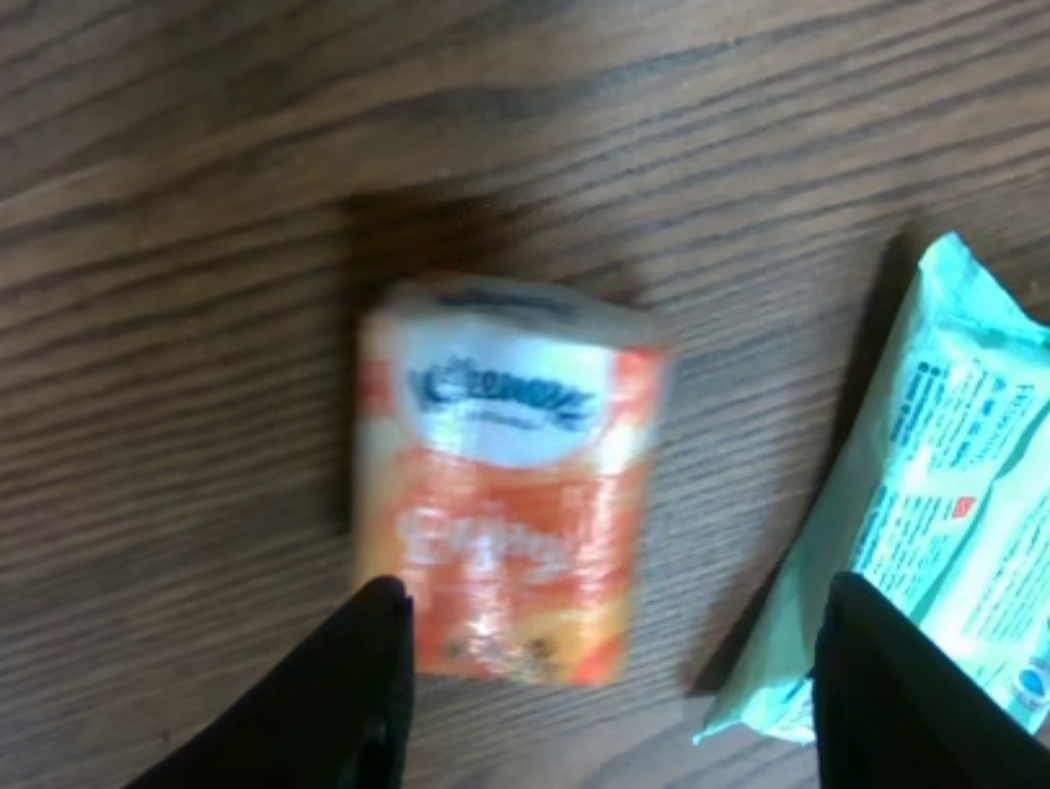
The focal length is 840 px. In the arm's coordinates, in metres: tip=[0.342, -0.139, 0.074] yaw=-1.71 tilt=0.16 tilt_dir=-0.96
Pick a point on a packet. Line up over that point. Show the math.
Packet: pixel (1040, 448)
Going straight down, the gripper lands at: (564, 423)
Gap right in the picture ≈ 0.094 m
Gap up in the picture ≈ -0.013 m
Picture right, in the arm's axes = (cos(yaw), sin(yaw)) = (cos(-1.71), sin(-1.71)) = (-0.139, -0.990)
Picture up, in the arm's axes = (-sin(yaw), cos(yaw)) = (0.990, -0.139)
Move = gap right × picture right + gap up × picture up = 0.094 × (-0.139, -0.990) + (-0.013) × (0.990, -0.139) = (-0.026, -0.091) m
New position = tip + move = (0.342, -0.139) + (-0.026, -0.091) = (0.316, -0.230) m
Distance to move = √((-0.026)² + (-0.091)²) = 0.095 m
Lined up to begin with (within 0.02 m)? 0.095 ≥ 0.02, so no
